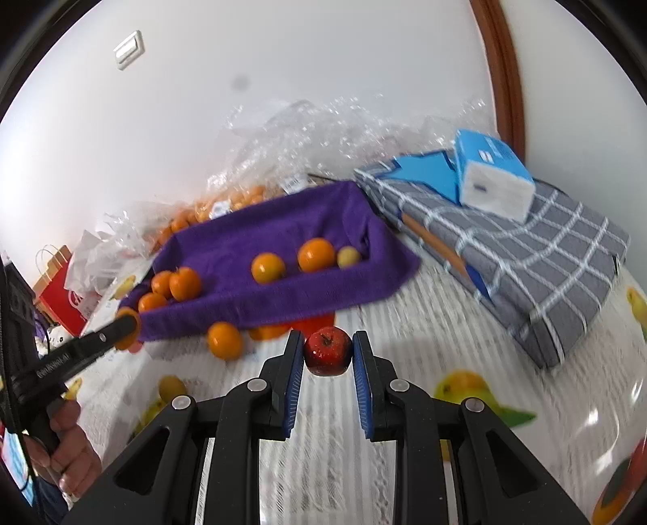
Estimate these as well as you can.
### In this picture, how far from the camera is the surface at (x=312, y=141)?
42.6 centimeters

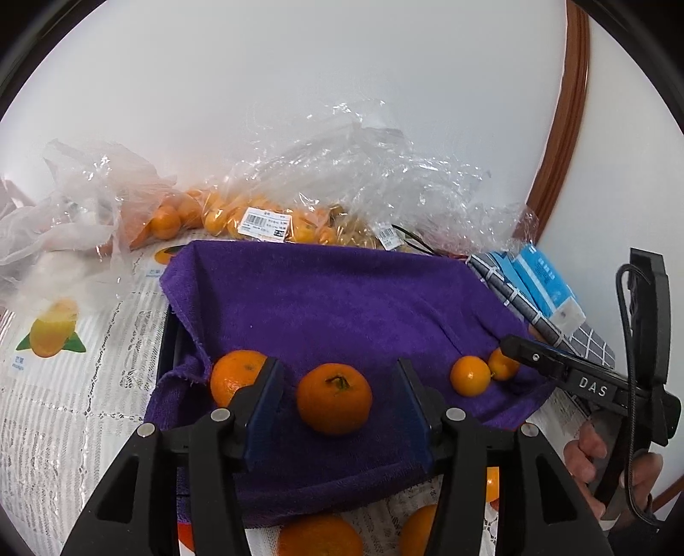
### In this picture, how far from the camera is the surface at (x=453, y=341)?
23.9 centimeters

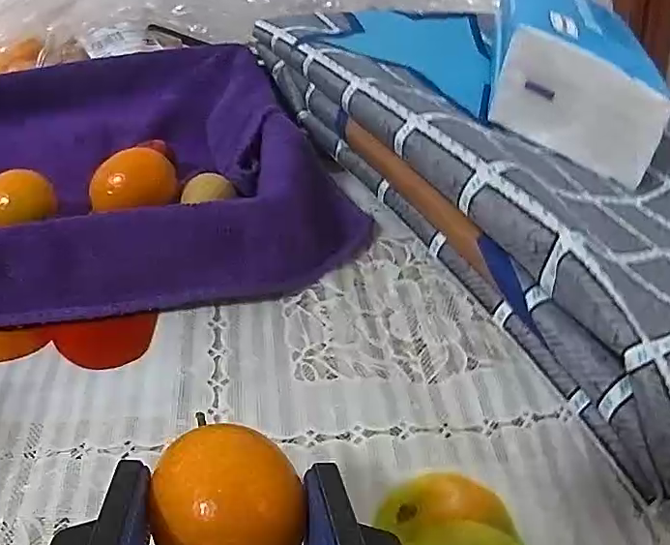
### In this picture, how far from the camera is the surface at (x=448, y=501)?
15.2 centimeters

